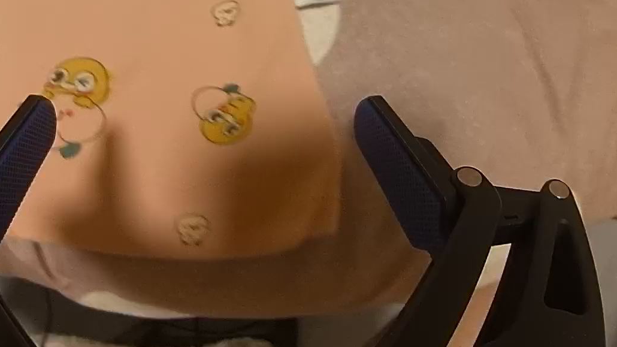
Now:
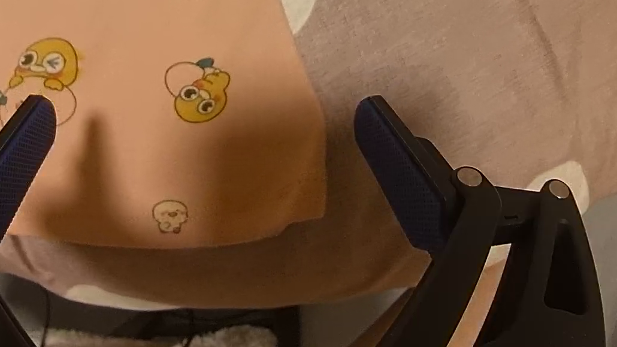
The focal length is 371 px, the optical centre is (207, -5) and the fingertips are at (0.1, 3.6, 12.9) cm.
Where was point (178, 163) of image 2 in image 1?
[202, 180]
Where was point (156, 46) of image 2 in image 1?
[184, 71]
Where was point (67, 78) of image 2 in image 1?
[98, 97]
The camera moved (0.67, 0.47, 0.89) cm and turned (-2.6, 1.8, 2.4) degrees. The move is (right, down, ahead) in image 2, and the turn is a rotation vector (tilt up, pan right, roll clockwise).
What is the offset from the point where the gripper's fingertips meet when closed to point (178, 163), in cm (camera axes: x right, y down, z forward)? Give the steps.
Match in image 1: (202, 180)
Lens distortion: too large to triangulate
Depth by eye ≈ 11.4 cm
Right of the camera ≈ -1.0 cm
Down from the camera ≈ 5.6 cm
Offset = (right, down, depth) - fingertips = (-1.0, 5.6, 11.4) - (0.1, 3.6, 12.9) = (-1.1, 2.0, -1.5) cm
Between the fingers? maybe
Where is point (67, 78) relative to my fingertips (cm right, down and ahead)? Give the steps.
Match in image 1: (98, 97)
Lens distortion: too large to triangulate
Depth by eye ≈ 13.7 cm
Right of the camera ≈ -5.5 cm
Down from the camera ≈ 3.3 cm
Offset = (right, down, depth) - fingertips = (-5.5, 3.3, 13.7) - (0.1, 3.6, 12.9) = (-5.6, -0.3, 0.8) cm
Between the fingers? no
